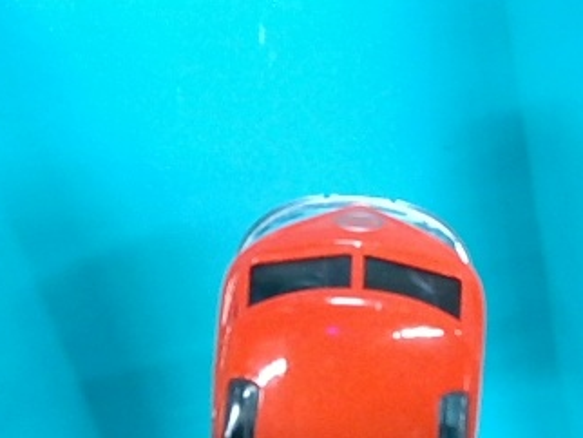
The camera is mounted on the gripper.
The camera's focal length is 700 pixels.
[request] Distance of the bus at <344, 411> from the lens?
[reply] 0.11m.
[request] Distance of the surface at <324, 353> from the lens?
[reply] 0.12m.
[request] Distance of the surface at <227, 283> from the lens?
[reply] 0.13m.
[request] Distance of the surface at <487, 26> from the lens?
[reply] 0.27m.
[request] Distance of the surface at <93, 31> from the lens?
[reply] 0.28m.
